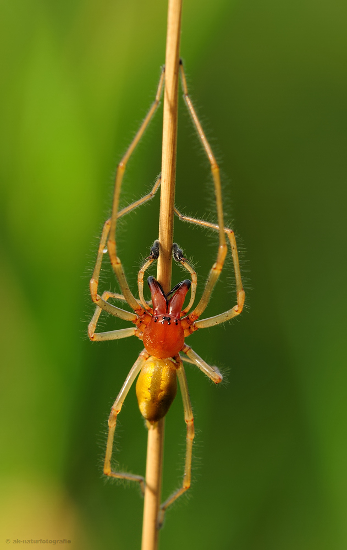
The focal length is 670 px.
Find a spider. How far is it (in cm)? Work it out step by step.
Pixel: (164, 312)
Opposite edges: (160, 523), (180, 61)
Apparent size = sqrt((180 - 160)**2 + (523 - 61)**2) = 462 px
Physical size ~ 5.4 cm
Distance = focal length * physical size / apparent size = 670 * 5.4 / 462 = 7.8 cm
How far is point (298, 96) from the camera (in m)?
0.102
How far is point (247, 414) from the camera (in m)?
0.101
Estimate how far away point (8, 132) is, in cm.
9.2
